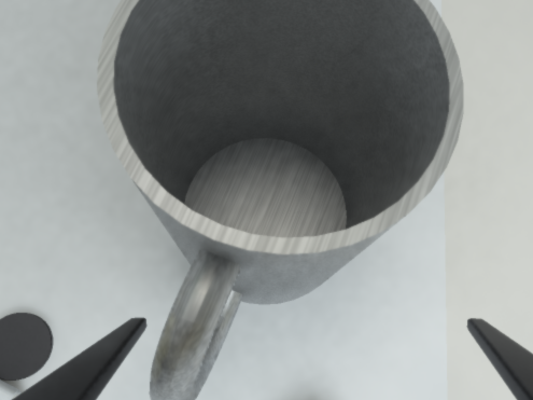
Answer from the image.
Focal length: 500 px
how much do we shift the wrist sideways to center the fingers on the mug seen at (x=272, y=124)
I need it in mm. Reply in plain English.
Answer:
In the left-right direction, the mug seen at (x=272, y=124) is displaced from the claw by 14 mm to the left.
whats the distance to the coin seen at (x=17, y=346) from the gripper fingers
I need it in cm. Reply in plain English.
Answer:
The distance from the fingertips to the coin seen at (x=17, y=346) is 10.9 cm.
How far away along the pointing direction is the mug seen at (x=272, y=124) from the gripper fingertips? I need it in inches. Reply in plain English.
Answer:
The mug seen at (x=272, y=124) lies ahead of the gripper tips, along the gripper axis, by 2.3 in.
